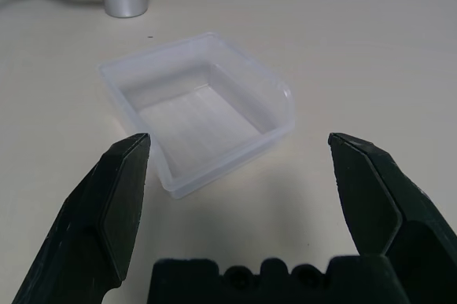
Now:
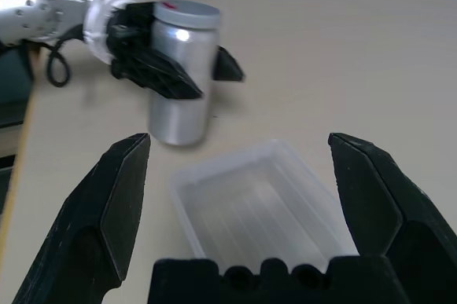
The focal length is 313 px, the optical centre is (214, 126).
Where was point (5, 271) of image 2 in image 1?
out of view
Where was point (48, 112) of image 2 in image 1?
out of view
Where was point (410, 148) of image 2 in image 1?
[349, 37]
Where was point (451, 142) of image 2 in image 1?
[383, 32]
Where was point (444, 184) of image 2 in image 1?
[380, 59]
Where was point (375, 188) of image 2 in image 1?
on the gripper
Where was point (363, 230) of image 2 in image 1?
on the gripper
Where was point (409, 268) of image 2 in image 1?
on the gripper
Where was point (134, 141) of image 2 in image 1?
on the gripper
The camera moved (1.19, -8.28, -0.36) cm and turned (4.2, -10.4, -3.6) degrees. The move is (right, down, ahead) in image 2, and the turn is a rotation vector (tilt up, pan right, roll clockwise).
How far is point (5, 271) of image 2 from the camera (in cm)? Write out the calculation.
Match in image 1: out of view, so can't triangulate
Estimated depth ~ 22.3 cm
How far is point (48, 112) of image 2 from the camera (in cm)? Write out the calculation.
Match in image 1: out of view, so can't triangulate
Estimated depth ~ 39.1 cm
